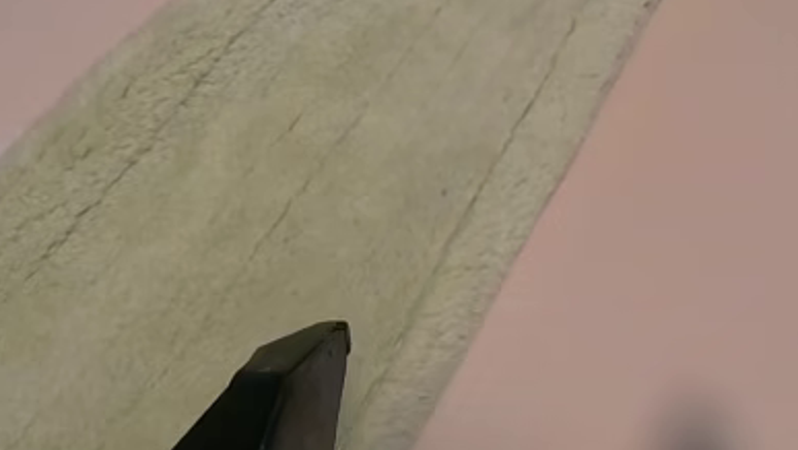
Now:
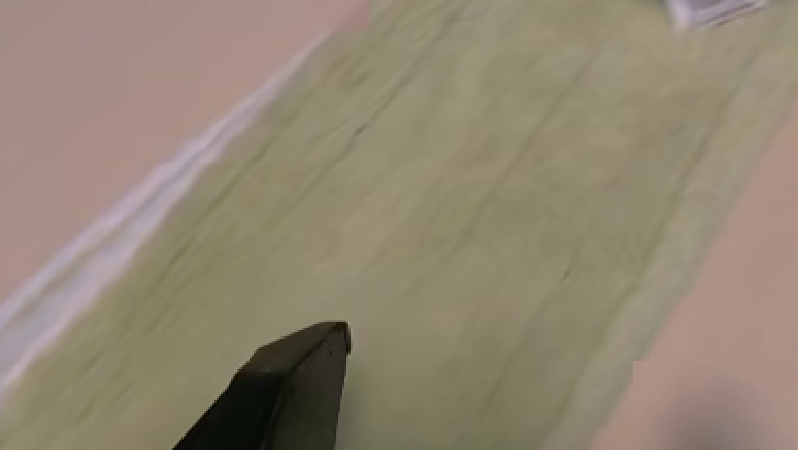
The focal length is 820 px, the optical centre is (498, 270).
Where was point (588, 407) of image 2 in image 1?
out of view
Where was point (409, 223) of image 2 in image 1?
[152, 312]
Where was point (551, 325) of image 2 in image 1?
hidden
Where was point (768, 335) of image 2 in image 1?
[549, 414]
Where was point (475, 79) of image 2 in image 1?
[237, 143]
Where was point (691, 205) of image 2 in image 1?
[469, 274]
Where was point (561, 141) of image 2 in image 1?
[330, 209]
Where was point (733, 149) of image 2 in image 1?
[515, 211]
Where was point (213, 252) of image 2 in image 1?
out of view
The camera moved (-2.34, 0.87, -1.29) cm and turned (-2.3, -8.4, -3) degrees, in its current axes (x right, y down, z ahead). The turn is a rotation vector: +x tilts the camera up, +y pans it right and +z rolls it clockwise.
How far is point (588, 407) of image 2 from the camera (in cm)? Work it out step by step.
In image 1: out of view, so can't triangulate
Depth by eye ~ 15.4 cm
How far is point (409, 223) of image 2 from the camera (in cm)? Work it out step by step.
In image 1: (152, 312)
Lens distortion: small
Without the rotation = (152, 312) rotated by (2.3, 8.4, 3) degrees = (286, 264)
Shift in x = 286 - 409 = -123 px
Pixels from centre = 286 - 498 = -212 px
Depth = (focal length * move right - pixels from centre * move ahead) / shift = (820 * (-2.34) - (-212) * (-1.29)) / (-123) = (-1918.8 - 273.48) / (-123) = -2192.28 / (-123) = 17.8 cm
